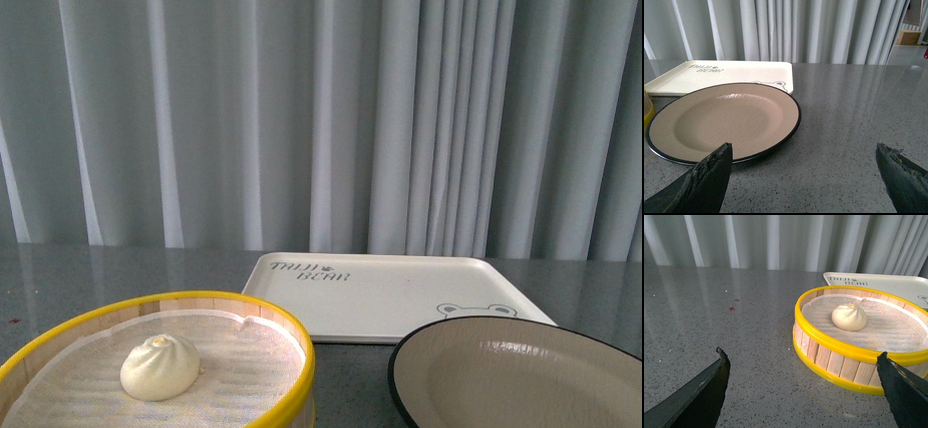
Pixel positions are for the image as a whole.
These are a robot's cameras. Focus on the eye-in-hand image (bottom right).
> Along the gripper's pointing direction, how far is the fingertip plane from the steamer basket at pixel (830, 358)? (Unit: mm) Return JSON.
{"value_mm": 94}
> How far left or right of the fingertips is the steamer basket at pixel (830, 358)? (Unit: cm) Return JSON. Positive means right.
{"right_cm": 4.8}
